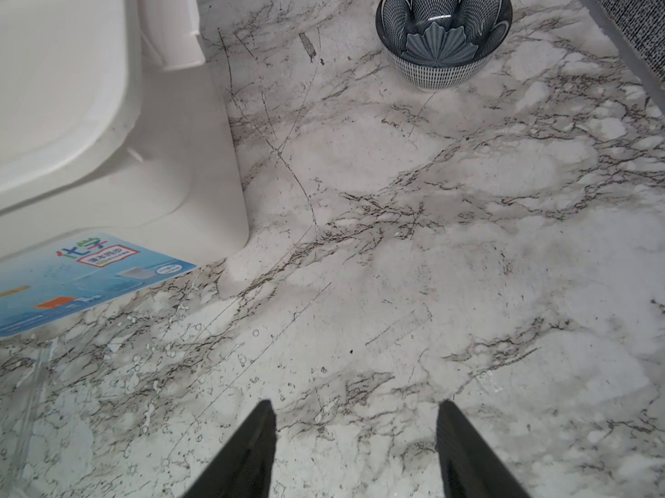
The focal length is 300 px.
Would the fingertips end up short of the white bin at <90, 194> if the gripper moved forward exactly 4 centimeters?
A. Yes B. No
A.

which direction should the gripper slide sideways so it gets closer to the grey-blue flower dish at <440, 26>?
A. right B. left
A.

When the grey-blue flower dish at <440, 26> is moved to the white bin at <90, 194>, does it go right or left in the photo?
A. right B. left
B.

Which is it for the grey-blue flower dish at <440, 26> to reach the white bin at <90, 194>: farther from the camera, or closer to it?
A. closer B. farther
A.

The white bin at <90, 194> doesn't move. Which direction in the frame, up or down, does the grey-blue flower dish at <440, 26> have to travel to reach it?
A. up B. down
B.

